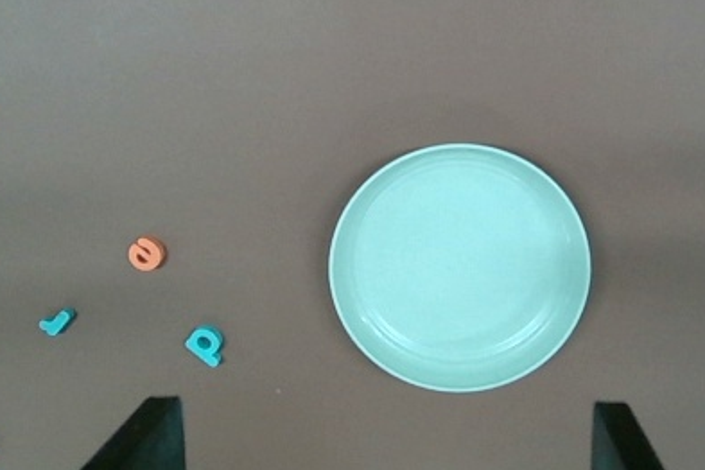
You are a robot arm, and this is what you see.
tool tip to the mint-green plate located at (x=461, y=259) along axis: 14.9 in
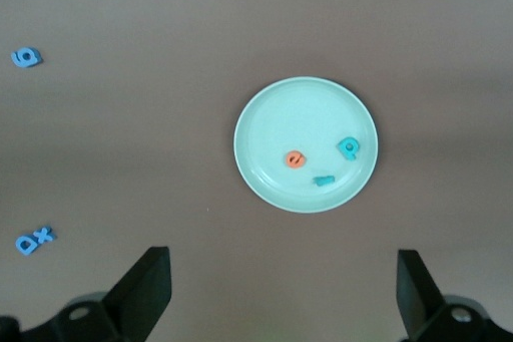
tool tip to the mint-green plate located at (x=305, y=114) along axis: 15.2 in
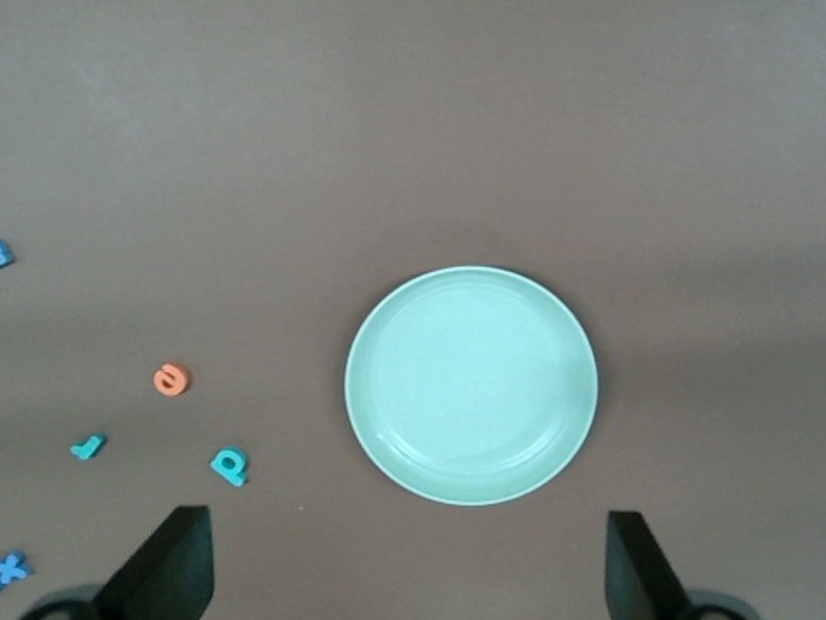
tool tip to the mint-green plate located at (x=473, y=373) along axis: 14.9 in
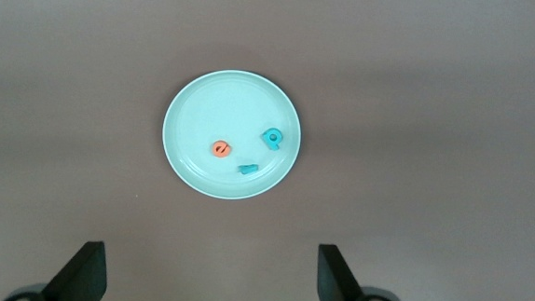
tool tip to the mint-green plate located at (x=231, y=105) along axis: 14.6 in
